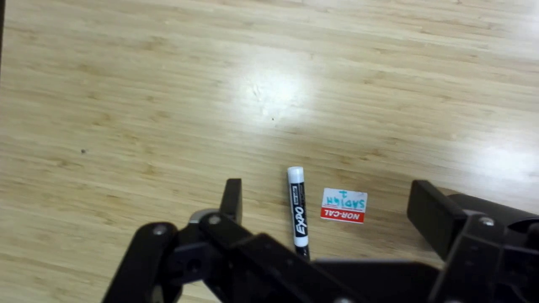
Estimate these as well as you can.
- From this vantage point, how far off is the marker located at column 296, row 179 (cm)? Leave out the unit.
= 34.5
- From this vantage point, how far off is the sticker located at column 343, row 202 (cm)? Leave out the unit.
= 36.4
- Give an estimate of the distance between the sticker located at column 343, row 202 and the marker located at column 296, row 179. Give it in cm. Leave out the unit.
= 6.7
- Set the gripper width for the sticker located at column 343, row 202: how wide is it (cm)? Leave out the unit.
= 5.1
